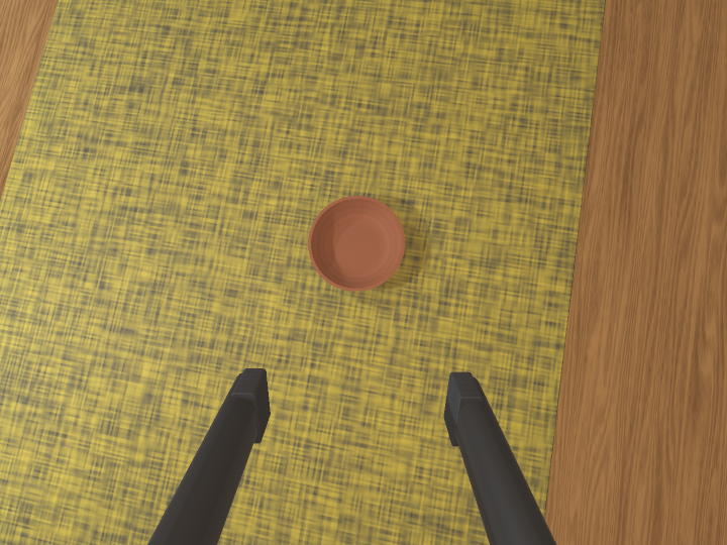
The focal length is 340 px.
(1) Taking depth into account, what's the distance between the bowl at pixel (356, 243) and the surface at (569, 398)? Use inches. Roughly is fine.
Solution: 40 inches
(2) Can you tell how far the bowl at pixel (356, 243) is from the camera? Use inches. Roughly is fine.
Solution: 13 inches
(3) Estimate how far from the lens the surface at (300, 235) is. Use inches. Roughly is fine.
Solution: 14 inches
(4) Please compute the straight-line distance between the surface at (7, 224) and the surface at (632, 466). Use inches. Roughly is fine.
Solution: 58 inches
(5) How much distance separates the camera from the surface at (456, 143)? Use inches. Roughly is fine.
Solution: 14 inches
(6) What is the distance between the camera and the surface at (650, 137)? Use inches. Roughly is fine.
Solution: 43 inches
(7) Who's closer to the camera, the surface at (7, 224) or the surface at (569, 398)?
Solution: the surface at (7, 224)
